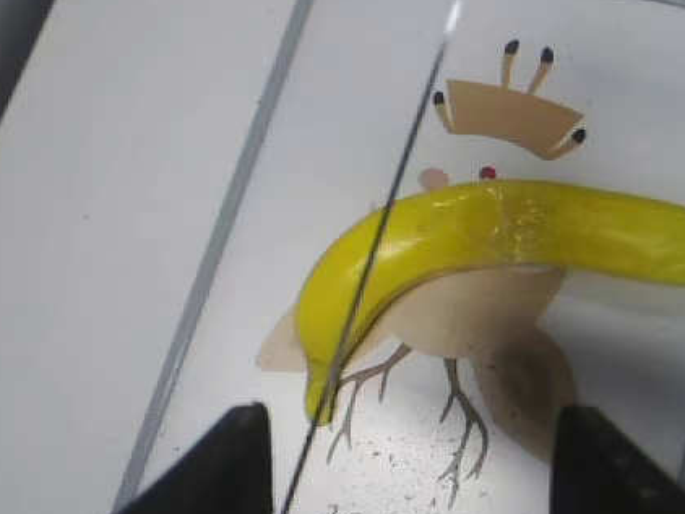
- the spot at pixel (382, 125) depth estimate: 14 inches
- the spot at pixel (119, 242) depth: 15 inches
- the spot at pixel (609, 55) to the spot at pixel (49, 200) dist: 10 inches
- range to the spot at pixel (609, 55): 13 inches
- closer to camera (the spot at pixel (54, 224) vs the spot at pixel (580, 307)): the spot at pixel (580, 307)
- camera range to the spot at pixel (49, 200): 15 inches
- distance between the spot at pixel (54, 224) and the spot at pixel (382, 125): 6 inches
